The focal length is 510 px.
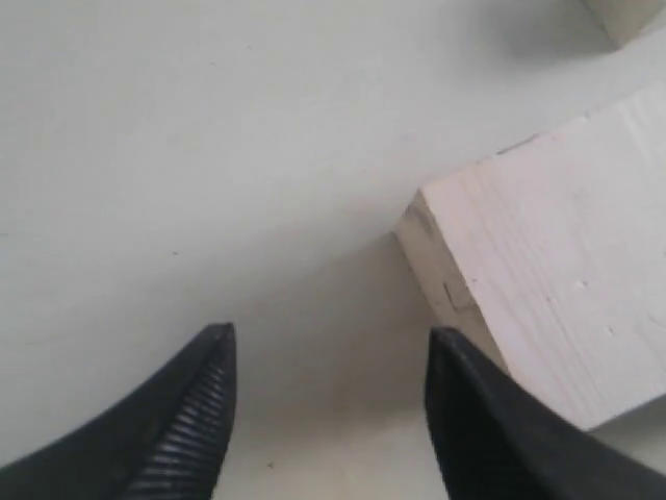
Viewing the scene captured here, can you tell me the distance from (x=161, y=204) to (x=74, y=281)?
5.0 cm

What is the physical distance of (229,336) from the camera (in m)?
0.110

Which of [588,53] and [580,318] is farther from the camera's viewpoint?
[588,53]

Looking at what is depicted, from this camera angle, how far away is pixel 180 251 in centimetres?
22.9

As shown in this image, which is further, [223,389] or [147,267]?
[147,267]

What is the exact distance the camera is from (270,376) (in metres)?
0.221

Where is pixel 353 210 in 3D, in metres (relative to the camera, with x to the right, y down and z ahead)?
(0.010, -0.007, 0.230)

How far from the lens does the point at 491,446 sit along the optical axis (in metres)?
0.079

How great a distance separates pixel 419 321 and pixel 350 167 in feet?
0.247

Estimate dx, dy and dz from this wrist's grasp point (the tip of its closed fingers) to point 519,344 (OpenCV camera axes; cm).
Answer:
(5.1, 0.1, 2.4)

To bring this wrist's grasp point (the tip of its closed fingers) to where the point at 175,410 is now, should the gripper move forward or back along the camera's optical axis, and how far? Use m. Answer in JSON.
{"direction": "back", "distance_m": 0.040}

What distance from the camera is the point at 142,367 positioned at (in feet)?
0.728

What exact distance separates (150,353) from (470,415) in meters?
0.170

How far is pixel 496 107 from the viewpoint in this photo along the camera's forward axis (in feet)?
0.775

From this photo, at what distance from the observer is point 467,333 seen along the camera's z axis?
0.171 m

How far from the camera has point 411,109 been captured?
23.6 centimetres

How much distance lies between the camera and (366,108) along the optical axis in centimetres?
23.7

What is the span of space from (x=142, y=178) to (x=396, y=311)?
5.08 inches

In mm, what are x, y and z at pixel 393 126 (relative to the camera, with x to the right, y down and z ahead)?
(29, -46, 235)

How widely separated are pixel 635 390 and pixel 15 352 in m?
0.234

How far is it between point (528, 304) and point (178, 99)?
6.95 inches

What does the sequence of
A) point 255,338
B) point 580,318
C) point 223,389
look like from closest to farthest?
point 223,389
point 580,318
point 255,338

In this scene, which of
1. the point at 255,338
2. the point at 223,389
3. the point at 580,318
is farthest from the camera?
the point at 255,338

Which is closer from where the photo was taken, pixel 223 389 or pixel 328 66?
pixel 223 389

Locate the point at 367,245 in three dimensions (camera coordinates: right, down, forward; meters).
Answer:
(0.016, 0.008, 0.228)

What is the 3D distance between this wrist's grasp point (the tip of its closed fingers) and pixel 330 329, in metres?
0.104

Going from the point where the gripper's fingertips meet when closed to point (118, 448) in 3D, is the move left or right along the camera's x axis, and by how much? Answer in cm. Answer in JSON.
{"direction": "left", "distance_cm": 3.0}
